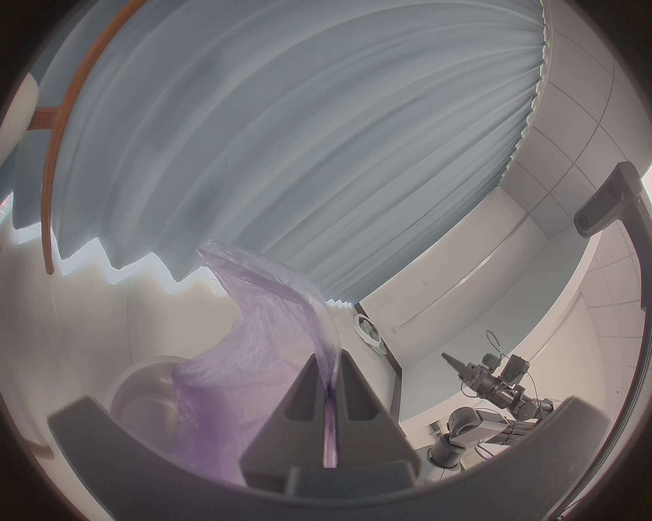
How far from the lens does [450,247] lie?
173.1cm

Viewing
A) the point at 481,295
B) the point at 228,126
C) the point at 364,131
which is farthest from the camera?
the point at 481,295

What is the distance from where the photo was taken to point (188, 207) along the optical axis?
0.382 m

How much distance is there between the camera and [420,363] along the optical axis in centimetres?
157.4

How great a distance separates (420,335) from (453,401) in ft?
3.473

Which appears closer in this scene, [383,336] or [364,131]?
[364,131]

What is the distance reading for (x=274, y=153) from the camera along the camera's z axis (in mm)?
358

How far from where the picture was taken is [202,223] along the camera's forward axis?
40.2cm

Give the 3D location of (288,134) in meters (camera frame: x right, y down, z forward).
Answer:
(-0.085, -0.293, 0.346)

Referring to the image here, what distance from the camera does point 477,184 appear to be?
1.159 meters

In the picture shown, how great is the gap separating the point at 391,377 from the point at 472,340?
2.912ft

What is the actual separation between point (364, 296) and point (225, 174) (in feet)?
6.181

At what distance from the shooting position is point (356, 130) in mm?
474

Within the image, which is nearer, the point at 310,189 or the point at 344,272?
the point at 310,189

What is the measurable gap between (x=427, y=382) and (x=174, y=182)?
1929mm

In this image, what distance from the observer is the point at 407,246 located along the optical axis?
1.381 meters

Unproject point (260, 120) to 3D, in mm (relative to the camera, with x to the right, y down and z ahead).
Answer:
(-155, -334, 331)

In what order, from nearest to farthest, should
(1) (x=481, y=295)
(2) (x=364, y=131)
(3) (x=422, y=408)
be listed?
(2) (x=364, y=131) < (3) (x=422, y=408) < (1) (x=481, y=295)

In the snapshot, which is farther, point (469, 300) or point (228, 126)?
point (469, 300)

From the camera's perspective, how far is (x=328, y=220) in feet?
2.324

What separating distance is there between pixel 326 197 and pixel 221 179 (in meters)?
0.315

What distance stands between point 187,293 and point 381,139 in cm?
86.7

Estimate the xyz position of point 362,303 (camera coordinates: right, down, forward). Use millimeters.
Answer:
(441, 508, 2033)
